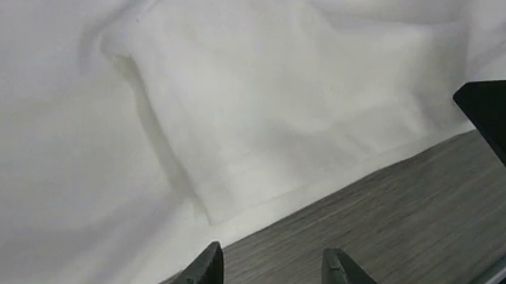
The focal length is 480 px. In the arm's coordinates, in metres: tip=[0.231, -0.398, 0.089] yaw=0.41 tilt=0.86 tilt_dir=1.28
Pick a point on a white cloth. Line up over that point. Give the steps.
White cloth: at (137, 81)
Where the gripper would land: (179, 208)
Error right in the image ≈ -0.017 m
Error up in the image ≈ 0.052 m
Image right, in the arm's axes = (cos(yaw), sin(yaw)) = (cos(0.41), sin(0.41)) = (0.917, 0.399)
Image up, in the arm's axes = (-sin(yaw), cos(yaw)) = (-0.399, 0.917)
Move = error right · image right + error up · image up = -0.017 · (0.917, 0.399) + 0.052 · (-0.399, 0.917) = (-0.036, 0.041) m
New position = tip + move = (0.231, -0.398) + (-0.036, 0.041) = (0.195, -0.357) m
Length of the move = √((-0.036)² + 0.041²) = 0.055 m
Lined up already (within 0.02 m)? 0.055 ≥ 0.02, so no
